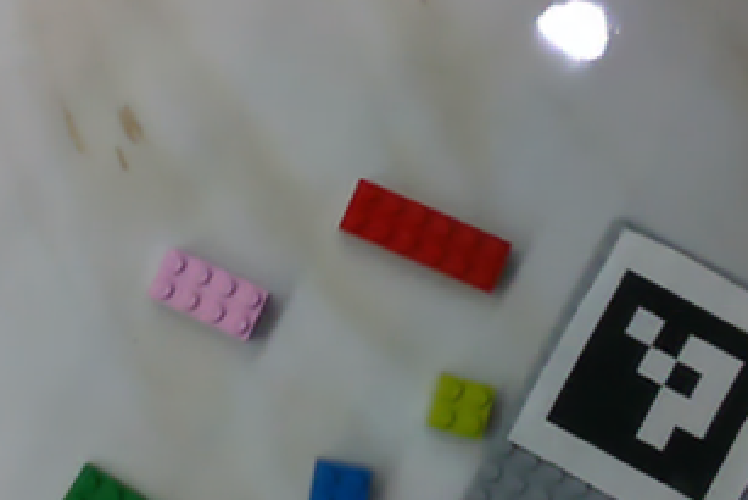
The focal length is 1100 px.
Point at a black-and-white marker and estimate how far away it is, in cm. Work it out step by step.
Pixel: (678, 362)
Edges: (607, 494), (726, 281)
Size in pixels = √((726 − 607)² + (494 − 281)²) = 244 px
True size ≈ 7.1 cm
Depth = focal length × true size / size in pixels = 1100 × 7.1 / 244 = 32.0 cm
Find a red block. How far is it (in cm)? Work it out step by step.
Pixel: (400, 225)
Edges: (349, 203), (504, 269)
Size in pixels = √((504 − 349)² + (269 − 203)²) = 168 px
True size ≈ 4.8 cm
Depth = focal length × true size / size in pixels = 1100 × 4.8 / 168 = 31.4 cm
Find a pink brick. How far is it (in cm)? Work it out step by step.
Pixel: (196, 286)
Edges: (161, 271), (258, 317)
Size in pixels = √((258 − 161)² + (317 − 271)²) = 107 px
True size ≈ 3.1 cm
Depth = focal length × true size / size in pixels = 1100 × 3.1 / 107 = 31.9 cm
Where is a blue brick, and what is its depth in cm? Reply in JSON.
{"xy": [342, 481], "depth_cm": 31.6}
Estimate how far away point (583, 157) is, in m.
0.326
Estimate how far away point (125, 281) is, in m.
0.326
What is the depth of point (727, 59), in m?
0.327
